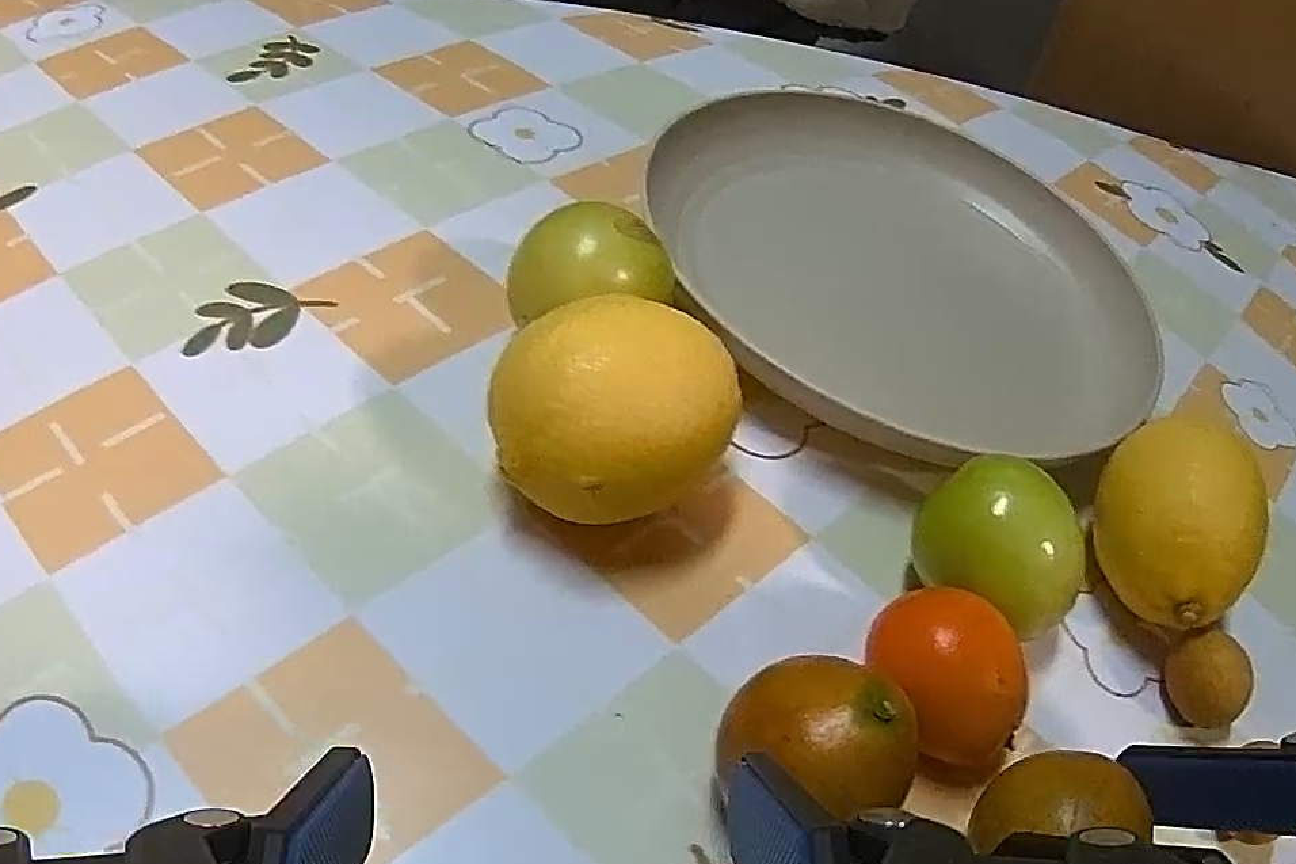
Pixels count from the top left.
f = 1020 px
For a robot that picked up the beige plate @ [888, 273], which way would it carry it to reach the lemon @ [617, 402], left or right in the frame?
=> Left.
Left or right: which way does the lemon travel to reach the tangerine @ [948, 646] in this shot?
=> Right.
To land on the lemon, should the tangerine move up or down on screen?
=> Up.
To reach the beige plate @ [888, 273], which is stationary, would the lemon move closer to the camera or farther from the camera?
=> Farther.
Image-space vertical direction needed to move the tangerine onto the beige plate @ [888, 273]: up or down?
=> Up.
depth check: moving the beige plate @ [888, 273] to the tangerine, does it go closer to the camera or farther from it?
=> Closer.
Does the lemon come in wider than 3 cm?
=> Yep.
